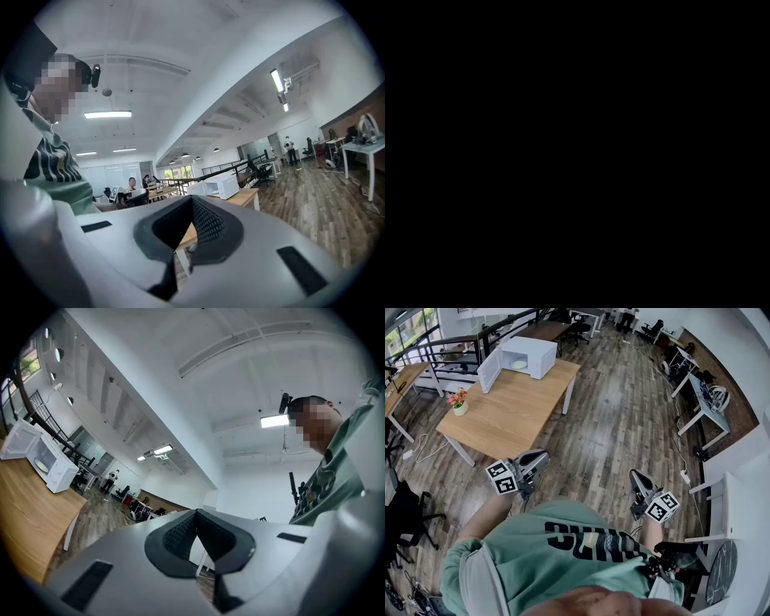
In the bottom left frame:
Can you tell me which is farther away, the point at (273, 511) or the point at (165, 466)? the point at (165, 466)
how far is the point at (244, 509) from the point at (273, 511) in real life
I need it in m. ~0.70 m
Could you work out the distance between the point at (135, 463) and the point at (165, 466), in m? ~2.56 m
